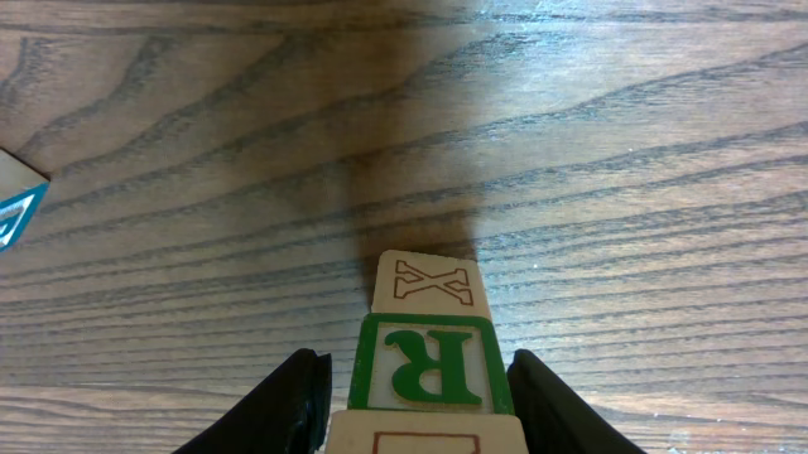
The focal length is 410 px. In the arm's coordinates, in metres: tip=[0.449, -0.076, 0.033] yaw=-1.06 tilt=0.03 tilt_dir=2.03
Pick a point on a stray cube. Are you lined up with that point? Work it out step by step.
Stray cube: pixel (427, 284)
Spot straight below the gripper: (406, 283)
Offset right in the image ≈ 0.005 m
Offset up in the image ≈ 0.012 m
Image right, in the arm's axes = (cos(yaw), sin(yaw)) = (cos(-1.06), sin(-1.06)) = (0.489, -0.872)
Image up, in the arm's axes = (-sin(yaw), cos(yaw)) = (0.872, 0.489)
Move = offset right × image right + offset up × image up = 0.005 × (0.489, -0.872) + 0.012 × (0.872, 0.489) = (0.013, 0.002) m
Target = tip + move = (0.449, -0.076) + (0.013, 0.002) = (0.462, -0.074) m
Length of the move = √(0.013² + 0.002²) = 0.013 m
Lined up (within 0.02 m)? 0.013 < 0.02, so yes
